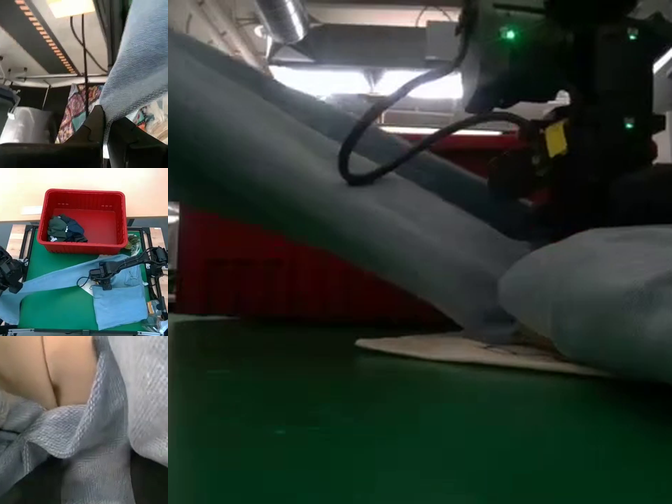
The spot at pixel (81, 467) lies at roughly 10 cm from the camera.
Judging by eye, the spot at pixel (73, 463) is 10 cm from the camera.
The distance between the lens and the spot at pixel (49, 426) is 9 cm.
